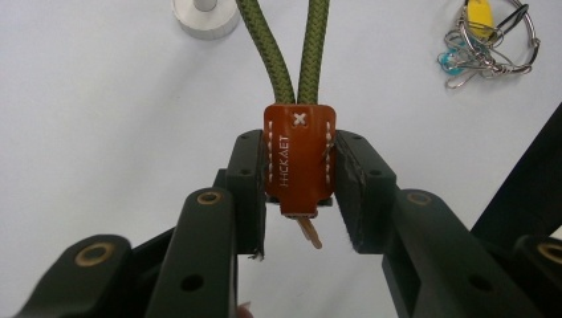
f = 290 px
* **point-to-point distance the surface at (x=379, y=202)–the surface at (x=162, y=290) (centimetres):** 5.7
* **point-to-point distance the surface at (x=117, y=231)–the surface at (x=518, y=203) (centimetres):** 41.8
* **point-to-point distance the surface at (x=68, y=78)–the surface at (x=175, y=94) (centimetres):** 9.4
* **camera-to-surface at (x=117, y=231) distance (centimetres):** 23.8
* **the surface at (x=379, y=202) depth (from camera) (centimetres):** 7.9
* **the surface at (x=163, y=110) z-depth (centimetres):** 25.0
